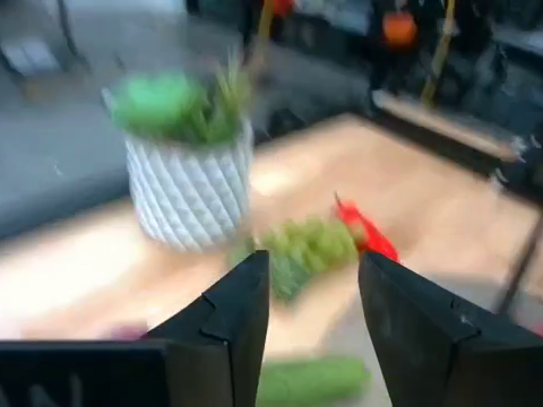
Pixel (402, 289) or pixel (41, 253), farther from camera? Pixel (41, 253)
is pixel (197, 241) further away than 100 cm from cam No
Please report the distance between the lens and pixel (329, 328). 37.0 cm
